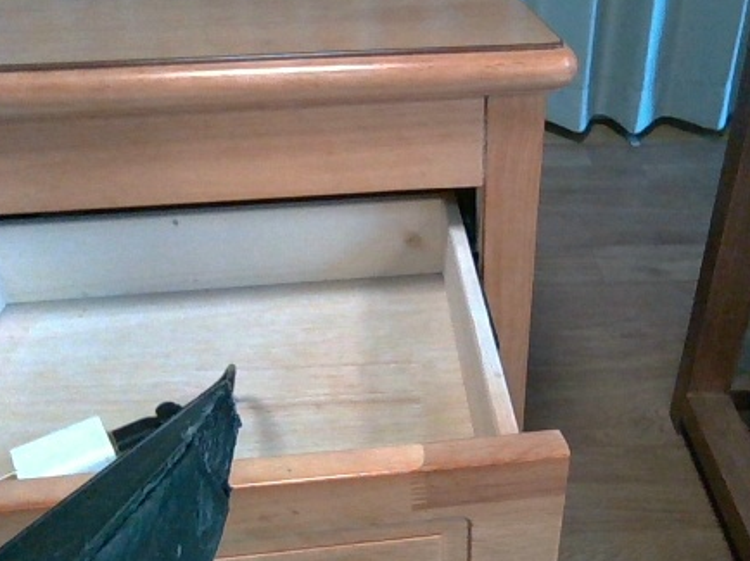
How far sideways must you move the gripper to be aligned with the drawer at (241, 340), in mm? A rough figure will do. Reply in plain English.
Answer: Probably 152 mm to the left.
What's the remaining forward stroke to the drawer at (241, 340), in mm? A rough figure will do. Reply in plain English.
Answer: Approximately 301 mm.
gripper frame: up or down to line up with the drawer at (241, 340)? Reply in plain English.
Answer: In the gripper's own frame, pointing straight at the drawer at (241, 340) requires the gripper to move down.
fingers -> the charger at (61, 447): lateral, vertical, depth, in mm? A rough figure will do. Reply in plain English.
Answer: It needs 217 mm to the left, 209 mm down and 186 mm forward.
